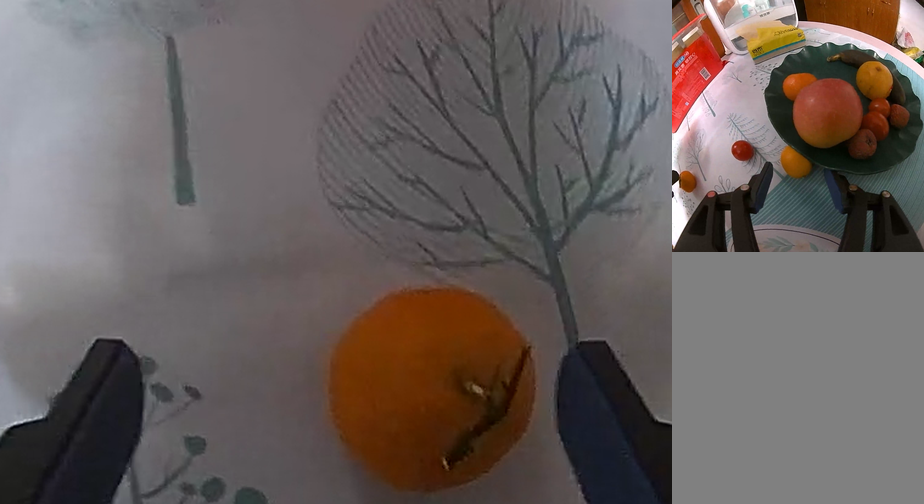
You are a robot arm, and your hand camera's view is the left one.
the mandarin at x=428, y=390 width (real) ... 1.5in
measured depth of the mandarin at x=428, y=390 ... 5.0in
